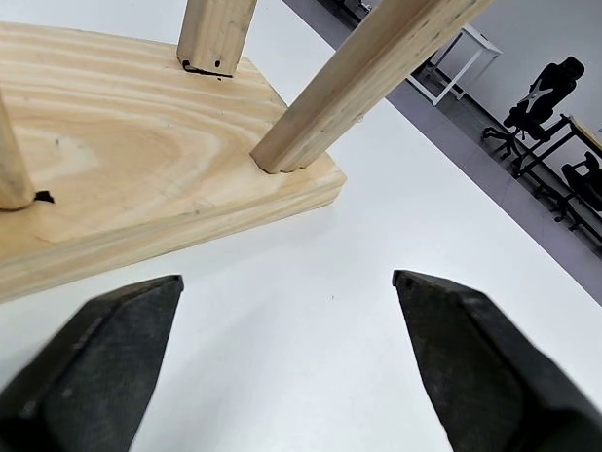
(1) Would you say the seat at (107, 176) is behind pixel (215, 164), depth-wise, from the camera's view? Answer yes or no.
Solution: No
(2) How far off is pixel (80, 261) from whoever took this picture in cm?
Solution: Approx. 11.4 cm
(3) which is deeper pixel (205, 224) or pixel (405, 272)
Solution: Pixel (205, 224)
